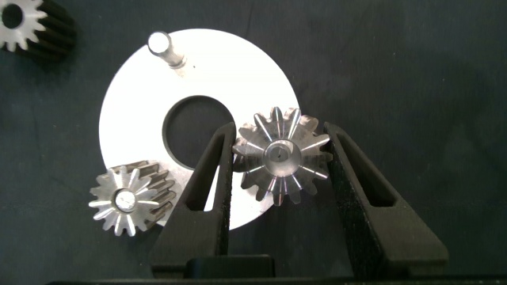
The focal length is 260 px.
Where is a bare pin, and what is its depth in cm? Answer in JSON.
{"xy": [158, 41], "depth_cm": 14.6}
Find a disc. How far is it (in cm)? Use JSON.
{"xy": [135, 111], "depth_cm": 17.6}
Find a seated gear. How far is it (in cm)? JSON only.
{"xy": [126, 200], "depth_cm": 15.1}
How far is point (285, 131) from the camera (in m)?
0.105
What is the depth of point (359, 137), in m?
0.175
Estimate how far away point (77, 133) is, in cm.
18.4
